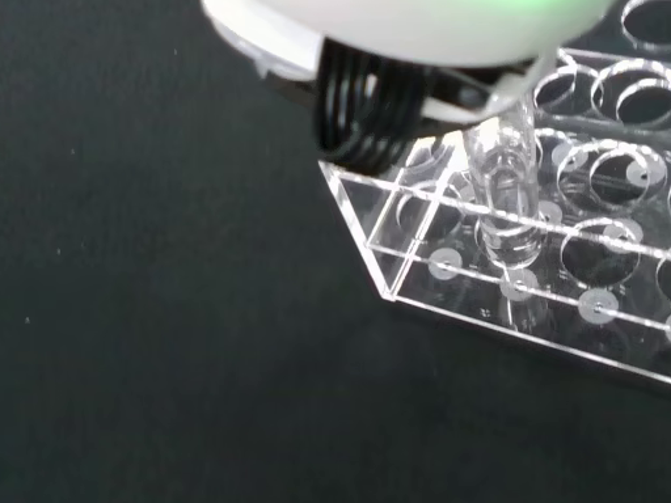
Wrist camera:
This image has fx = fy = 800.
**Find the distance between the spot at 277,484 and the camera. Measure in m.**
approximately 0.238 m

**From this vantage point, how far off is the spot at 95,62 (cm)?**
approximately 35.1 cm

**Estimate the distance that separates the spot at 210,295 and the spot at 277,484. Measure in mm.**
approximately 71 mm

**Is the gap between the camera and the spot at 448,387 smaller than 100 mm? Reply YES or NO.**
NO

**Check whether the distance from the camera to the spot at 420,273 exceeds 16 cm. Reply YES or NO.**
YES

